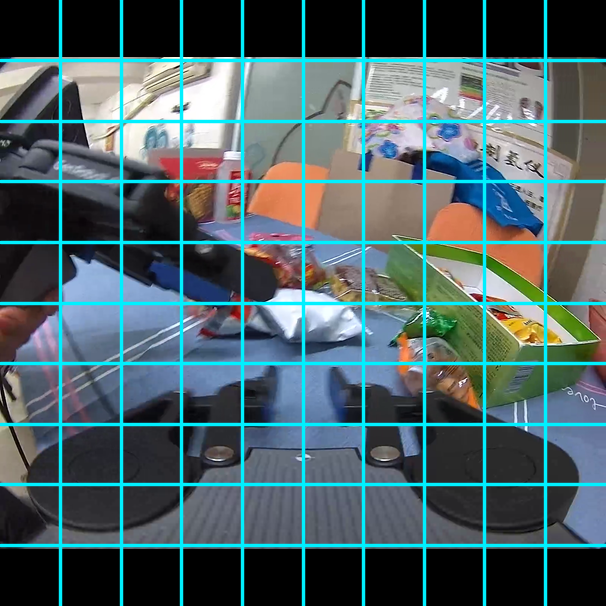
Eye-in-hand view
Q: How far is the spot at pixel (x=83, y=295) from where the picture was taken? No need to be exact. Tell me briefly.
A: Close to 0.26 m.
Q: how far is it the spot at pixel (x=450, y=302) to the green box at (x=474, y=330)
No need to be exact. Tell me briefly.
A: Just about 0.04 m.
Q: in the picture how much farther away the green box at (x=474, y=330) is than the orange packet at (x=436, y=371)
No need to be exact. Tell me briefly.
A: 0.04 m, approximately.
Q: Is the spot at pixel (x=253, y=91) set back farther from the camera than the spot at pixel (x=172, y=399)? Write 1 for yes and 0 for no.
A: 1
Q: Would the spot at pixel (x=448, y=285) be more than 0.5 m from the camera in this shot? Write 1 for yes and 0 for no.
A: 0
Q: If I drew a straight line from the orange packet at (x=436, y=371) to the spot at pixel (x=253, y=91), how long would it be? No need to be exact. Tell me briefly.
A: 1.68 m or so.
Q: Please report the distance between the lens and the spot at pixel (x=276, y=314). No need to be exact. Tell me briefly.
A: Depth: 0.23 m.
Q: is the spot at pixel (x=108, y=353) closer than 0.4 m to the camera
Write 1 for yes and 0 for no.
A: 1
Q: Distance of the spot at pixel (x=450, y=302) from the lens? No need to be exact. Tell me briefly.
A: I'd say 0.26 m.
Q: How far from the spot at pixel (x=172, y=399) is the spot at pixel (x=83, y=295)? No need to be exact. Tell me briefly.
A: 0.28 m
